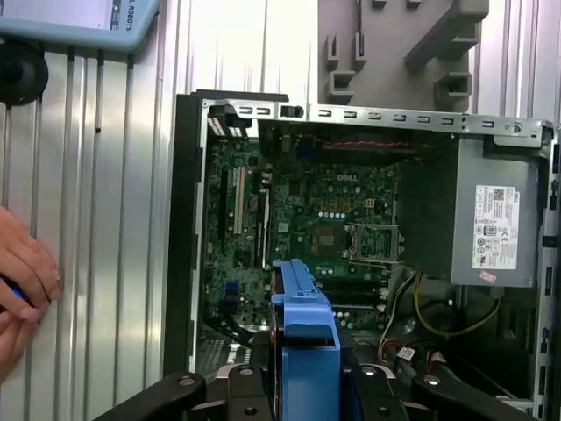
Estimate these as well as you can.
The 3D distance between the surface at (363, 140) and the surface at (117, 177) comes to 33.6 centimetres.
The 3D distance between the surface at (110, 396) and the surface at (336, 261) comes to 35.9 centimetres.
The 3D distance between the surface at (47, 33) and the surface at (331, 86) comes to 36.5 centimetres.
